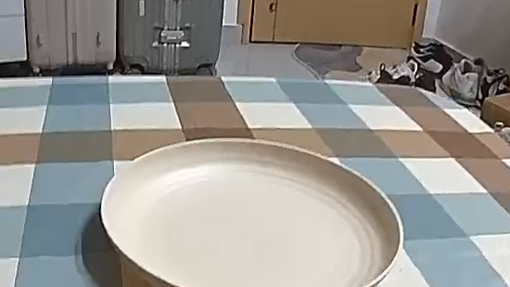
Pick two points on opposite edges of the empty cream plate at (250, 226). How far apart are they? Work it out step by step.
True span ≈ 22.8 cm
Edge pixels: (103, 229), (401, 229)
Apparent span = 401 - 103 = 298 px
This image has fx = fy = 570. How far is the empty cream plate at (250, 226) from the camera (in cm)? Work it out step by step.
Distance from the camera = focal length * true span / apparent span = 570 * 22.8 / 298 = 43.6 cm
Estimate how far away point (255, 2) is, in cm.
280.0
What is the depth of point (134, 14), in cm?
209.1
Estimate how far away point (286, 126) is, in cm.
63.6
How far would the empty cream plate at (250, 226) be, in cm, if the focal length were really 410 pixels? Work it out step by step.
Distance from the camera = focal length * true span / apparent span = 410 * 22.8 / 298 = 31.4 cm
